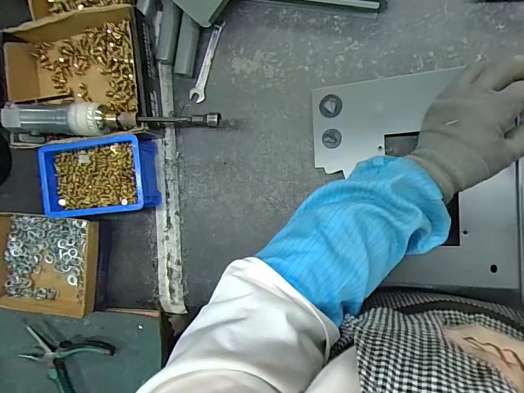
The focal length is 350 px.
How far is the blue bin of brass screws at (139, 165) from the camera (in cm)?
47.8
